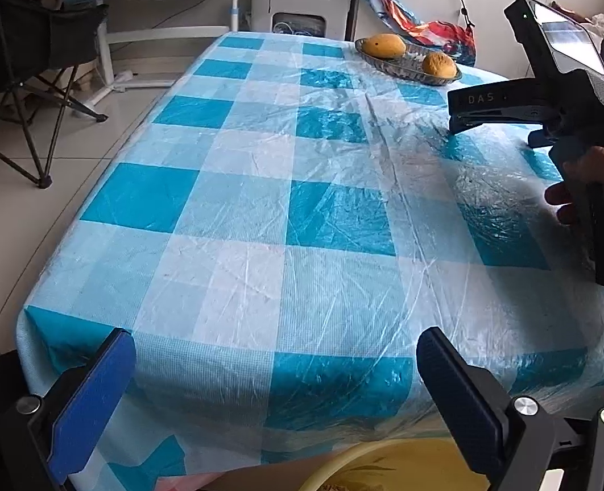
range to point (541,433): 6 cm.
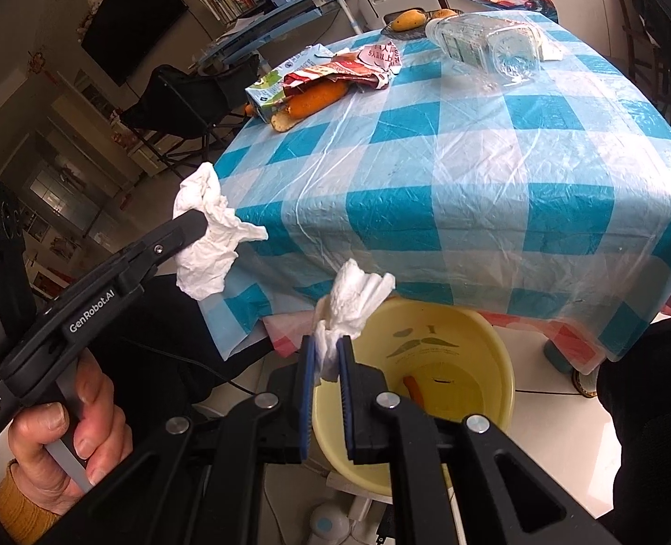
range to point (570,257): 14 cm.
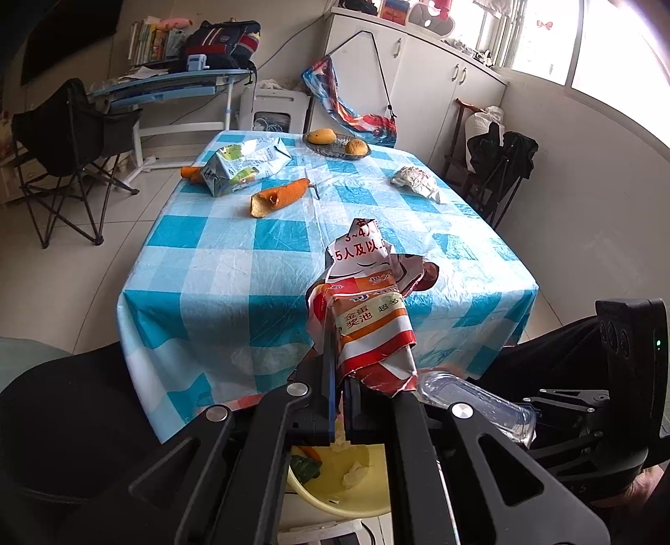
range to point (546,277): 105 cm.
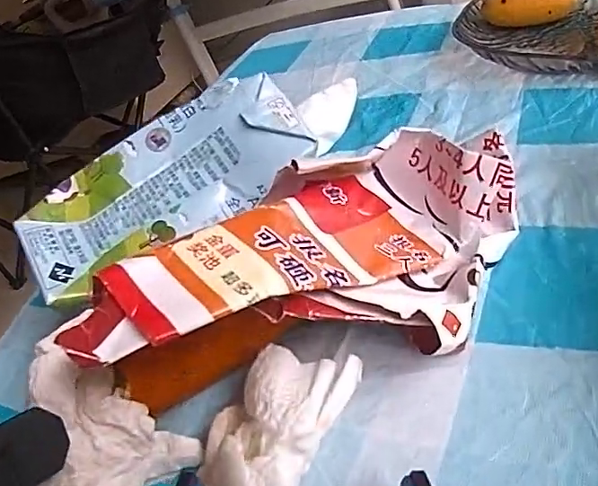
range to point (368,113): 29 cm.
